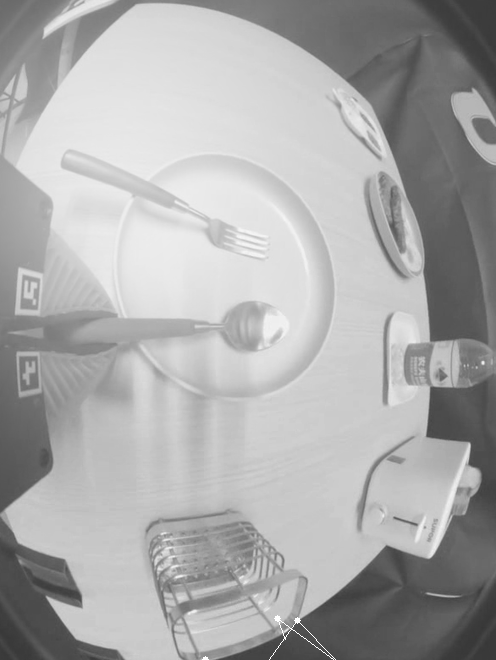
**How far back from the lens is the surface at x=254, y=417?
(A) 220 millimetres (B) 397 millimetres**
A

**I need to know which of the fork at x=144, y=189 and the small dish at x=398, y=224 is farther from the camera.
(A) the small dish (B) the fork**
A

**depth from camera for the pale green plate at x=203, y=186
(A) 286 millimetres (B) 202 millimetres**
B

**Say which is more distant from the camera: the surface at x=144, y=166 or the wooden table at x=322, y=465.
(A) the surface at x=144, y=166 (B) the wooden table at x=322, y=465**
B

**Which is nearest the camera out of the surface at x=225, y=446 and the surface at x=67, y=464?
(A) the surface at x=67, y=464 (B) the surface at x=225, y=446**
A

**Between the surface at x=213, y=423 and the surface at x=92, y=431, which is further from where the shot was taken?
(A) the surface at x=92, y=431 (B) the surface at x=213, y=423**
B

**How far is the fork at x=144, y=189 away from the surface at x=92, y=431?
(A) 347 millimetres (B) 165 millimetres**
B

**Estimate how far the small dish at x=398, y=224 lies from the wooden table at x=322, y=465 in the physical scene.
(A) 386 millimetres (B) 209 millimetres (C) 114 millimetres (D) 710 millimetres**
A

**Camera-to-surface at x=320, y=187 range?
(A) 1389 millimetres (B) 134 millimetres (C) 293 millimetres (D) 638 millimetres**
C

